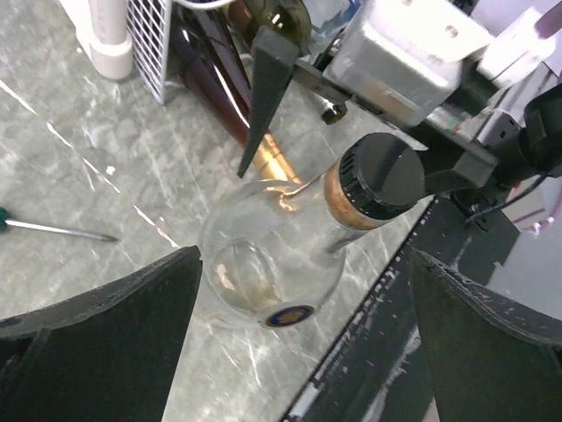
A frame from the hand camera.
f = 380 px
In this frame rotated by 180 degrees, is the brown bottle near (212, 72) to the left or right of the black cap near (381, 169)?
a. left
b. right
b. right
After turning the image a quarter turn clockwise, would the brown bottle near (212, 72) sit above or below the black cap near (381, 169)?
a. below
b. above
b. above
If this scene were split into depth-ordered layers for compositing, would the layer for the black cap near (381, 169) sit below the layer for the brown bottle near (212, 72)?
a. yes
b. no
b. no
